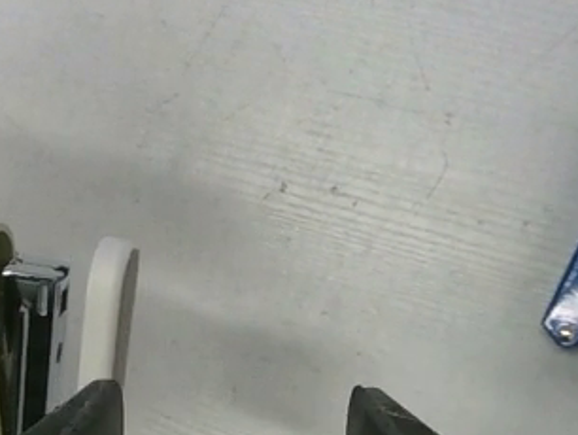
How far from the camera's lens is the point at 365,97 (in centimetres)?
33.8

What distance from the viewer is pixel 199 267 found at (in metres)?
0.35

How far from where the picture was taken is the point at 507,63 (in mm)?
324

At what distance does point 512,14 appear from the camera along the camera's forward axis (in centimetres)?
32.6

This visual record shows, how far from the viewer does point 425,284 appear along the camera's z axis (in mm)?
319

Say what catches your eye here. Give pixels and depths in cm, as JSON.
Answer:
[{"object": "bench", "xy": [403, 27], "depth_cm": 33.8}]

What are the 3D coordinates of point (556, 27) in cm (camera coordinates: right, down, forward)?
(10.9, -7.6, 32.0)

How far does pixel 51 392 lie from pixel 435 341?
0.568 ft

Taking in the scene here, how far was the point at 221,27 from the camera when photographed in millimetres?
362

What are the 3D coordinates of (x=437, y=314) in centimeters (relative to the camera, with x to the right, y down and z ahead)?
(6.2, 4.2, 31.6)

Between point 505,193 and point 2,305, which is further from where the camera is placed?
point 505,193

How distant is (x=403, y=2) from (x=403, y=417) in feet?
0.83

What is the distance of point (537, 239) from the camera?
0.31 metres

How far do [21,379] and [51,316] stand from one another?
0.061 ft

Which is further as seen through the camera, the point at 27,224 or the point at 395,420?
the point at 27,224

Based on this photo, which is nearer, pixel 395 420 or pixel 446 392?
pixel 395 420

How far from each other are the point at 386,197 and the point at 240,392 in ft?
0.36

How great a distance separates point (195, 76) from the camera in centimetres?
36.2
